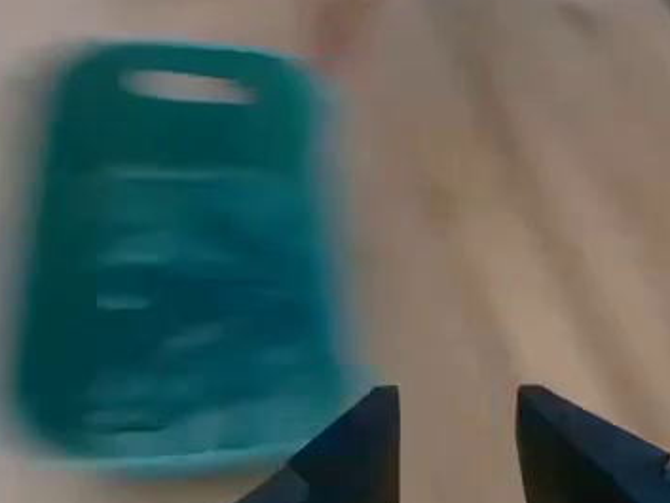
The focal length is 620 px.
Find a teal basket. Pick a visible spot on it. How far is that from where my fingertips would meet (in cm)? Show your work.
Where the fingertips would meet: pixel (462, 425), depth ≈ 11.0 cm
Teal basket: pixel (183, 374), depth ≈ 22.3 cm
Forward = object depth - fingertip depth = 22.3 - 11.0 = 11.3 cm
Right of the fingertips ≈ -9.1 cm
Down from the fingertips ≈ 0.2 cm
Distance = √(forward² + right² + down²) = √(11.3² + (-9.1)² + 0.2²) = 14.5 cm
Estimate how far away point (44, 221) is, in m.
0.24
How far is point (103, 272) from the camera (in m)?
0.24
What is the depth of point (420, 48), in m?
0.35
